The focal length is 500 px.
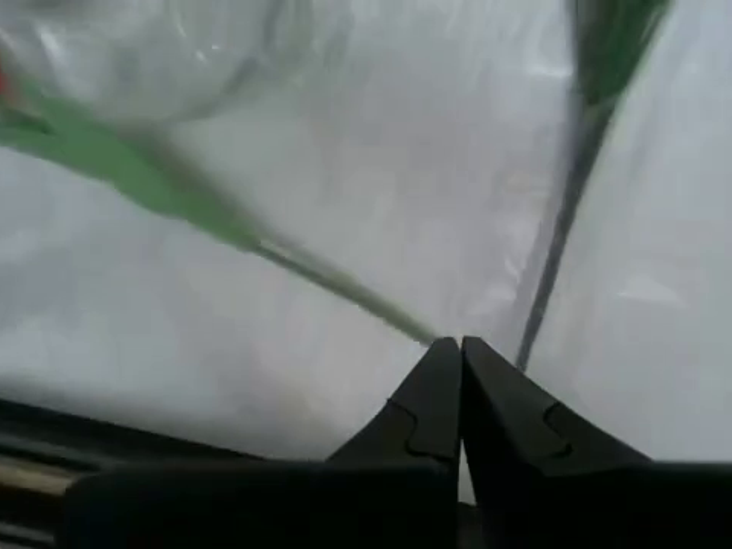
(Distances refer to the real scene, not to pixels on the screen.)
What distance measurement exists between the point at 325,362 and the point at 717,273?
0.521ft

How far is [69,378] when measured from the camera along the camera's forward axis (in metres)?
0.223

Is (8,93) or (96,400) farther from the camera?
(96,400)

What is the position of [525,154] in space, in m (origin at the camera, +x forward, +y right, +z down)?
(0.169, 0.056, -0.042)

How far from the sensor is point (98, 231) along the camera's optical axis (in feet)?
0.645

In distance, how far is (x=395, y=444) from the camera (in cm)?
6.1

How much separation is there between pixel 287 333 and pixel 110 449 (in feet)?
0.280

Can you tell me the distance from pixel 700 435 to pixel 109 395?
0.259 metres

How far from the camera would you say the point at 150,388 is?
0.732ft

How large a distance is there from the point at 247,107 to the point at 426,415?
140mm

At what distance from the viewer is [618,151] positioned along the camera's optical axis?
0.165m

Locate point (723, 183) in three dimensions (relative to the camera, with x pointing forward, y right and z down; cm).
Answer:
(16.3, 12.8, -3.2)

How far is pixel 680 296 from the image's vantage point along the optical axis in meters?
0.180

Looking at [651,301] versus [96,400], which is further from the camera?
[96,400]

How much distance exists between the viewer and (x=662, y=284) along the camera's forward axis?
7.05 inches

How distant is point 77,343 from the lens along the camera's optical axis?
0.216 meters

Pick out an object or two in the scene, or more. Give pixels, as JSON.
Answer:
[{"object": "clear round glass vessel", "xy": [180, 44]}]
